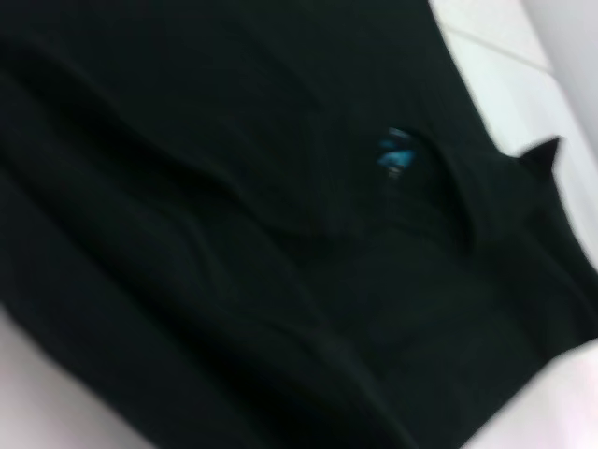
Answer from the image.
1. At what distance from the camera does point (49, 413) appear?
about 179 millimetres
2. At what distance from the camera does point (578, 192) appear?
about 721 millimetres
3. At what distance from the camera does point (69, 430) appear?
about 181 millimetres
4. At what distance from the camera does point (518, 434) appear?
about 384 millimetres
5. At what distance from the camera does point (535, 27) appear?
about 835 millimetres
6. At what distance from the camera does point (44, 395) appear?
about 180 millimetres
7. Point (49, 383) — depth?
about 182 millimetres
